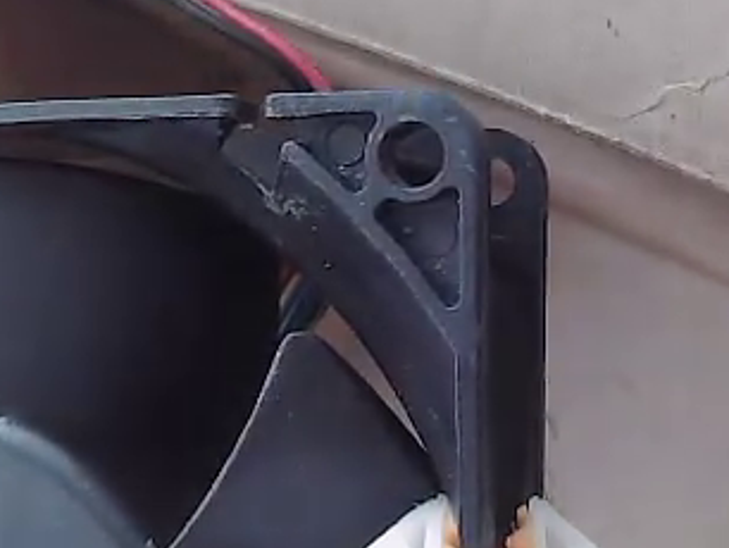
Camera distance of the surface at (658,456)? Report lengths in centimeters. 20.7 cm, roughly.
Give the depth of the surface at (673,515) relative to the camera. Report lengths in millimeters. Its depth is about 204 mm.
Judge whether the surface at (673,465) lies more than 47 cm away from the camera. No
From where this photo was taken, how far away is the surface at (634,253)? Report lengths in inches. The depth is 8.4 in.
